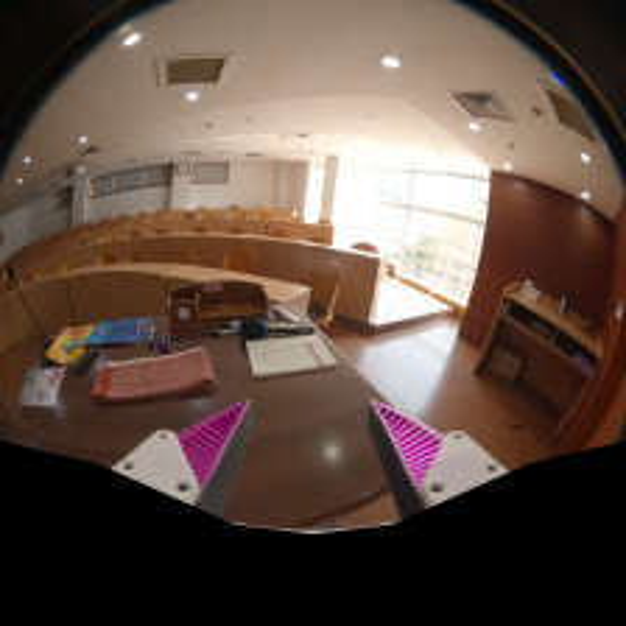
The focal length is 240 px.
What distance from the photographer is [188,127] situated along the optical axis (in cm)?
220.1

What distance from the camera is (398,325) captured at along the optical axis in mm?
3197

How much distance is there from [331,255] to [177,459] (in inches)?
110.30

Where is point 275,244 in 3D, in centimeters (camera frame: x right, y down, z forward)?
(-46.5, -82.5, 289.1)

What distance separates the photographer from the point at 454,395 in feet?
6.64

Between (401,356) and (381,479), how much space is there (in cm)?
242.5

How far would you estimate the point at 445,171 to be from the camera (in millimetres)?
3543

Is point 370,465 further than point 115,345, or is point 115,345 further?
point 115,345

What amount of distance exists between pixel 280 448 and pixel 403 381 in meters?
2.06

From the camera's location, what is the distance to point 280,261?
2938 mm

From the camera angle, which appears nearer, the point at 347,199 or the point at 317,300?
the point at 317,300

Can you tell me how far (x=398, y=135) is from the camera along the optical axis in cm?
243.9

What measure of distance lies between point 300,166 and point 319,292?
5712mm

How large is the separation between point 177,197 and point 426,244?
649.9 cm

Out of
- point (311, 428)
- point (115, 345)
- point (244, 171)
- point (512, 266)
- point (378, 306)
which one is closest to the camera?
point (311, 428)

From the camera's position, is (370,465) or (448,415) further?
(448,415)

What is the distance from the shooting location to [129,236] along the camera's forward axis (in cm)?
320.1

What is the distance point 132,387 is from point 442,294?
15.356 ft

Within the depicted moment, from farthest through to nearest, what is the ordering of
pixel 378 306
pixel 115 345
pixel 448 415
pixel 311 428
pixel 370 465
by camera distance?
pixel 378 306, pixel 448 415, pixel 115 345, pixel 311 428, pixel 370 465

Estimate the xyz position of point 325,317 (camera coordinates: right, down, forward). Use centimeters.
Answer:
(11.6, 4.8, 231.3)

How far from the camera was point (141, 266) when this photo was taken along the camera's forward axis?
203.8cm

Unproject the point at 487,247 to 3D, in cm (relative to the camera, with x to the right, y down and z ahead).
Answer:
(238.5, -88.6, 262.5)

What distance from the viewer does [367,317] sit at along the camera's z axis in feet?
9.86
